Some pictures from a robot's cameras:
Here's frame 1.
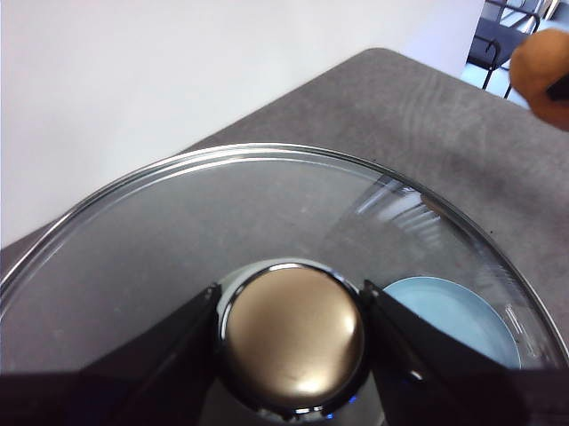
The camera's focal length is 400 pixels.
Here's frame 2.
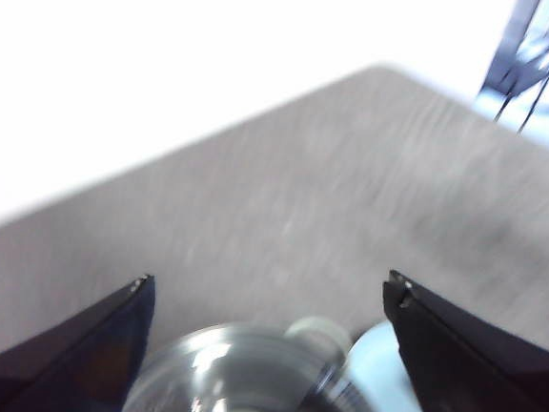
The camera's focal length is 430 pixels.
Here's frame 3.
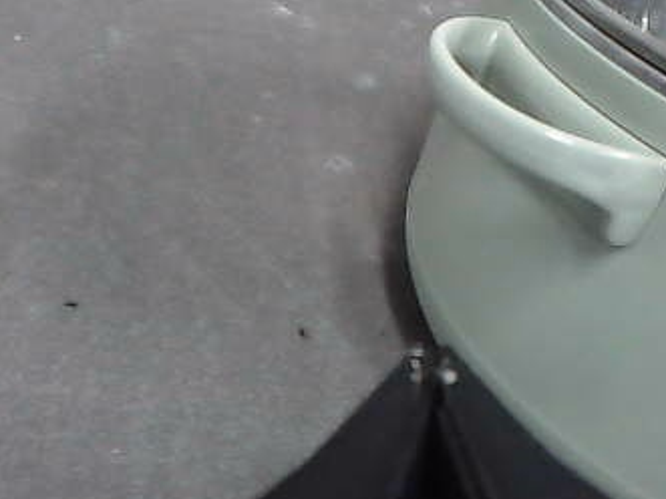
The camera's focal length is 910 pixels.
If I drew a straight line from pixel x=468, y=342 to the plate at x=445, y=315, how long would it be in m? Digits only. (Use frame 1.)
0.039
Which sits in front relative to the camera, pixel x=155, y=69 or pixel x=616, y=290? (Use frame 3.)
pixel x=616, y=290
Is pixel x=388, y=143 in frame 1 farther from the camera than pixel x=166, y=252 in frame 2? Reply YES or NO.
YES
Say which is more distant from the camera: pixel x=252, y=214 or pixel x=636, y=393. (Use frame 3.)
pixel x=252, y=214
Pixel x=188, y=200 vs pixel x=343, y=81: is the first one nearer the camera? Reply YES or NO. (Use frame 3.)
YES
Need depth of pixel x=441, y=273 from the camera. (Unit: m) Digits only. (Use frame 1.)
0.576
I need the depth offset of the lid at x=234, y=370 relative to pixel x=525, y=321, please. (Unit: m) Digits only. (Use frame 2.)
-0.179
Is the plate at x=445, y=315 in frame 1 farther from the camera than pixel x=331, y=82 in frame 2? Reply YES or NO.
NO
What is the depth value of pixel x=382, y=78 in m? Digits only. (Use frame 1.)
0.995
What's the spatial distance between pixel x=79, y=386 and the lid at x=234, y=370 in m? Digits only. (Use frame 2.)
0.331
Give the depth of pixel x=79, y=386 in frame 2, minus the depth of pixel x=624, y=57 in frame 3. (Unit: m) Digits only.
-0.118
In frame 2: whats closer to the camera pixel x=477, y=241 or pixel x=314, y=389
pixel x=314, y=389
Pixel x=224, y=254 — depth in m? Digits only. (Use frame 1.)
0.583
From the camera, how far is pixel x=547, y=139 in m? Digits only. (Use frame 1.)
0.828
